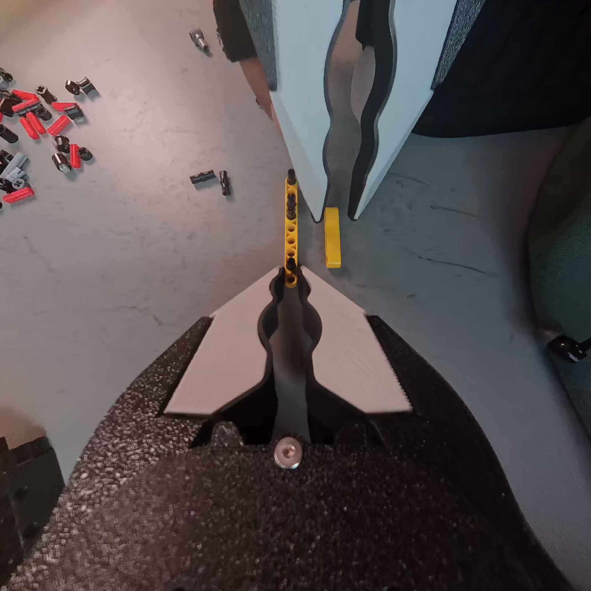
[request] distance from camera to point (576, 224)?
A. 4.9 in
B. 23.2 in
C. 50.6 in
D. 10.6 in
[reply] A
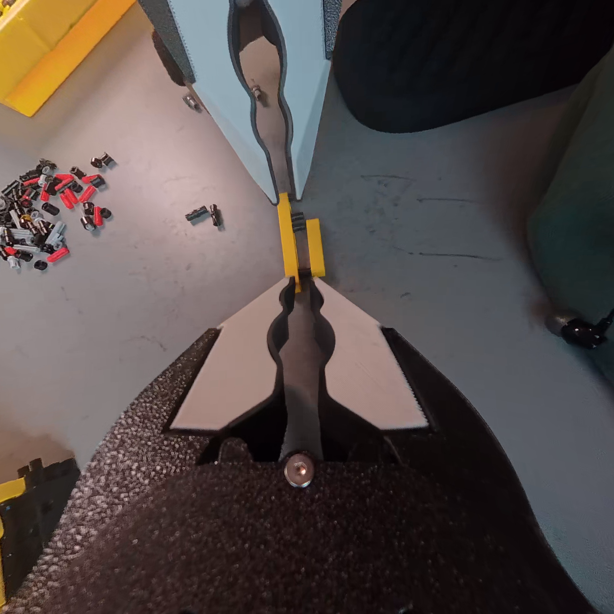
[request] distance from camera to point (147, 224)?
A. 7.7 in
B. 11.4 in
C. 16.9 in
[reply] A
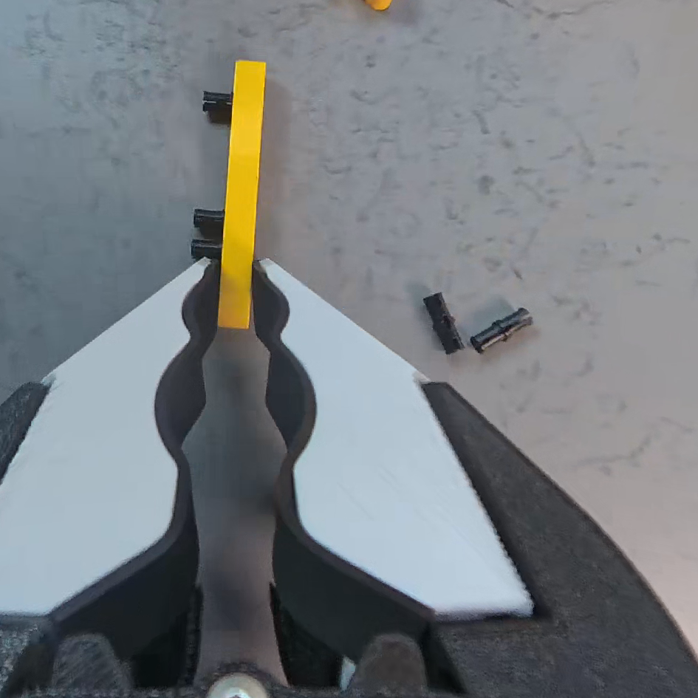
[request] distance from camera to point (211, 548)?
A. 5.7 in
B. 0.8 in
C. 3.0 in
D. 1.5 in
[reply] A
